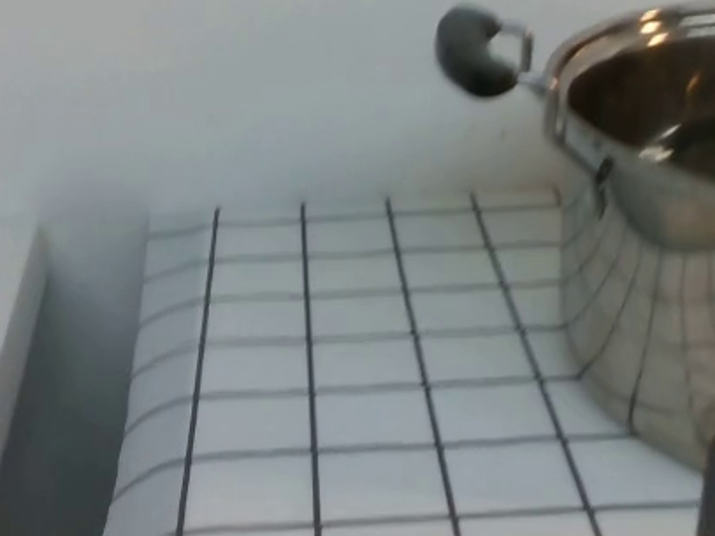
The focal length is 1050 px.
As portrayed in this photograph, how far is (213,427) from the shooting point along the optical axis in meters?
0.431

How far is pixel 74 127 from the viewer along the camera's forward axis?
22.66 inches

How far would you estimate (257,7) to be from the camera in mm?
547

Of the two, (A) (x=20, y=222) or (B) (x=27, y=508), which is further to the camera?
(B) (x=27, y=508)

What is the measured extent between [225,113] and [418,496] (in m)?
0.269

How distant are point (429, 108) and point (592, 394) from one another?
0.214 metres

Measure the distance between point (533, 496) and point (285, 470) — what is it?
9.4 centimetres

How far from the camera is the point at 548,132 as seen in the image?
38.6 cm

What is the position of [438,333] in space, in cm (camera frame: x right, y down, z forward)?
(3.7, 3.0, 48.3)

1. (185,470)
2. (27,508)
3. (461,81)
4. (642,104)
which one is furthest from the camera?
(27,508)

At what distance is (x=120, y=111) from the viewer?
1.878 ft

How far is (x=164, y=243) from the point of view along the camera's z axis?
0.576m

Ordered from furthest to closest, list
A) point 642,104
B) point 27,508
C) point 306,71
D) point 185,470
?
1. point 27,508
2. point 306,71
3. point 642,104
4. point 185,470

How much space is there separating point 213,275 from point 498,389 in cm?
17.0

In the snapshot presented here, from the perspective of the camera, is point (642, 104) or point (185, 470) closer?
point (185, 470)

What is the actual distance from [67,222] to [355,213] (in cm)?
16.5

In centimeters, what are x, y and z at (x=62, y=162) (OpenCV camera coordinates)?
(-16.3, -5.9, 58.6)

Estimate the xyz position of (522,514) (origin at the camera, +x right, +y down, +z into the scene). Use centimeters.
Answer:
(5.9, 8.8, 38.1)

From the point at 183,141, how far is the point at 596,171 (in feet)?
0.922

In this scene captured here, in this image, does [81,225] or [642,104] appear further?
[81,225]

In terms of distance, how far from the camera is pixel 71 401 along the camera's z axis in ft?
2.175

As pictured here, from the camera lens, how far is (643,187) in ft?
1.160

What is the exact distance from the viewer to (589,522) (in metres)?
0.377
